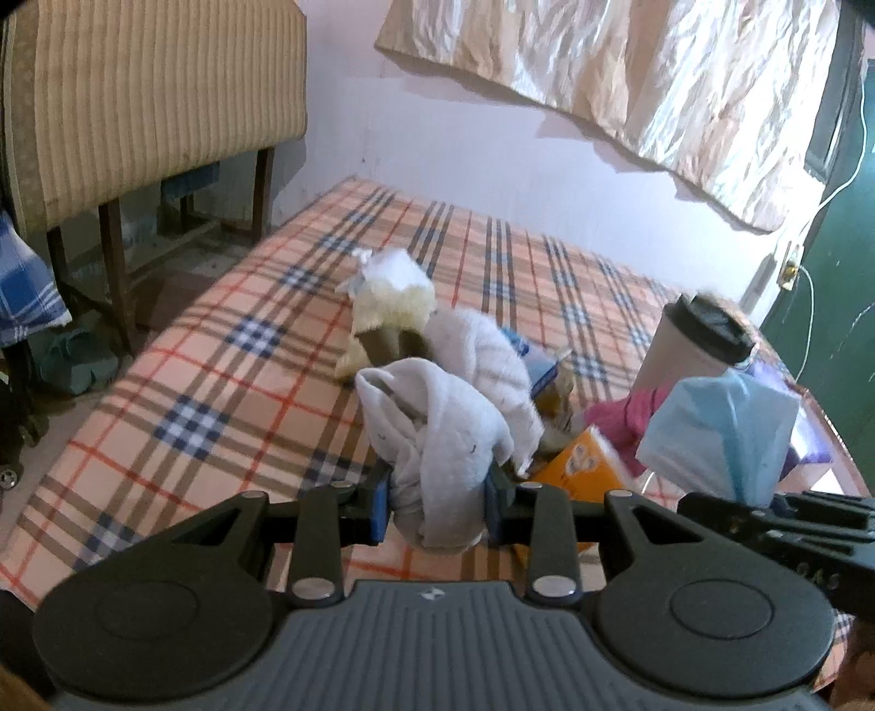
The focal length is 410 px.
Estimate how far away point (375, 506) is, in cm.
10.2
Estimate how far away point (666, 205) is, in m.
0.967
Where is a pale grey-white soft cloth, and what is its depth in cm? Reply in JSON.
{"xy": [438, 437], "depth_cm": 12.2}
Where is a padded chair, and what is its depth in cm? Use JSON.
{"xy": [152, 99], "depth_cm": 43.8}
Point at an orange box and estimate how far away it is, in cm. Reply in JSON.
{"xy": [579, 465], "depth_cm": 20.2}
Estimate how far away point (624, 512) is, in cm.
8.4
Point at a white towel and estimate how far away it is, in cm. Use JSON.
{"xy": [482, 349], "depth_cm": 23.4}
